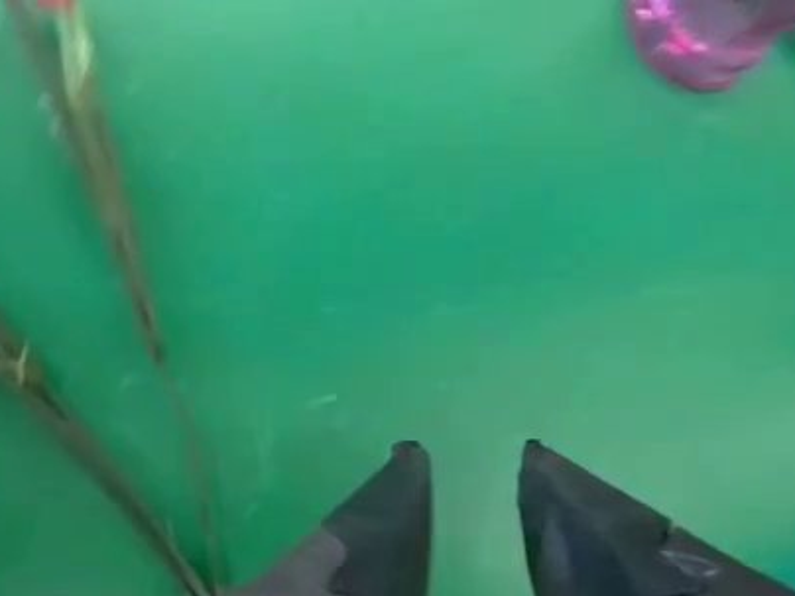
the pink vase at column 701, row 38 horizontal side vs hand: right
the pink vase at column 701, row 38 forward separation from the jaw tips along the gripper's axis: 8.2 in
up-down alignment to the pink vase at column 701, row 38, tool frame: up: 3.7 in
